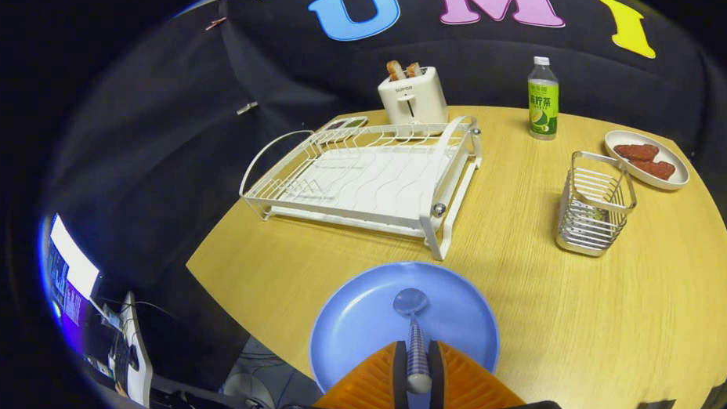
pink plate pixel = Pink plate not visible.
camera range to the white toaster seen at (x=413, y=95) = 46 cm.
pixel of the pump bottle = No pump bottle visible.
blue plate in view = Yes.
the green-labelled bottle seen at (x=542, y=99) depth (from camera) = 36 cm.
